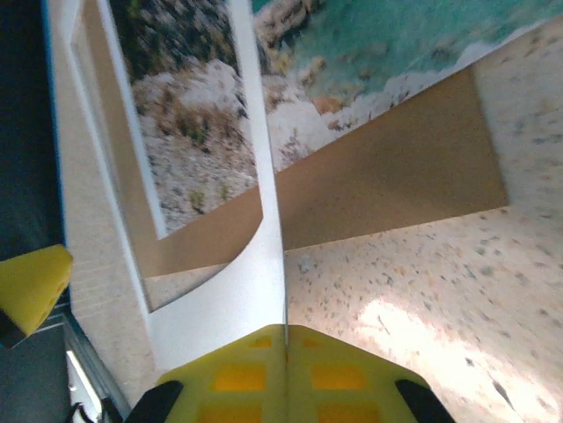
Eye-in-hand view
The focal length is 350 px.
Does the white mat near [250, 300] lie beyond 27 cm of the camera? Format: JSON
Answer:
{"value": false}
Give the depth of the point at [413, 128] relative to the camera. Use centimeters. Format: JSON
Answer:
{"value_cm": 12.3}
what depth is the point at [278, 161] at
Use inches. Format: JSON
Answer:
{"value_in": 6.8}
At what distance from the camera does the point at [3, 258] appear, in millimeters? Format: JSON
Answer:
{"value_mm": 529}
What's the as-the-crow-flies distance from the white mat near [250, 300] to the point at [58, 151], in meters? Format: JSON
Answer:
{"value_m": 0.427}
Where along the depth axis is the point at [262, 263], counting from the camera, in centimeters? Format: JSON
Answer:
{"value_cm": 19.4}
